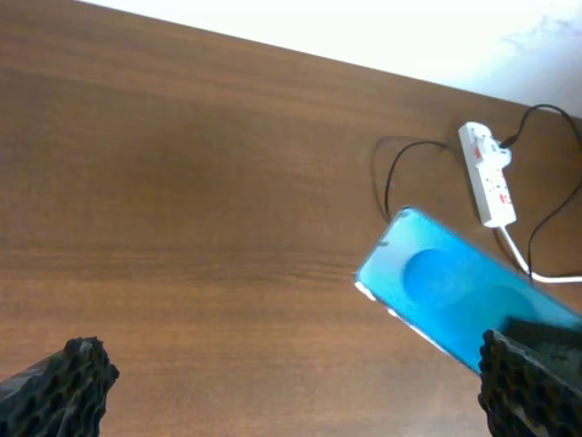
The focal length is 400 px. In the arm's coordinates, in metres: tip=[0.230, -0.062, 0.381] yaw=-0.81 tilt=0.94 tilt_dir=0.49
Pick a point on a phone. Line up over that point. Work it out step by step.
Phone: at (441, 285)
Where the gripper would land: (176, 392)
Offset right in the picture ≈ 0.152 m
Offset up in the picture ≈ 0.065 m
Picture right, in the arm's axes = (cos(yaw), sin(yaw)) = (cos(-0.81), sin(-0.81)) = (0.689, -0.724)
Picture up, in the arm's axes = (-sin(yaw), cos(yaw)) = (0.724, 0.689)
Move = offset right * picture right + offset up * picture up = 0.152 * (0.689, -0.724) + 0.065 * (0.724, 0.689) = (0.152, -0.065) m
Goal = tip + move = (0.230, -0.062) + (0.152, -0.065) = (0.382, -0.127) m
Distance to move = sqrt(0.152^2 + (-0.065)^2) = 0.165 m
Lined up already (within 0.02 m)? 0.165 >= 0.02, so no
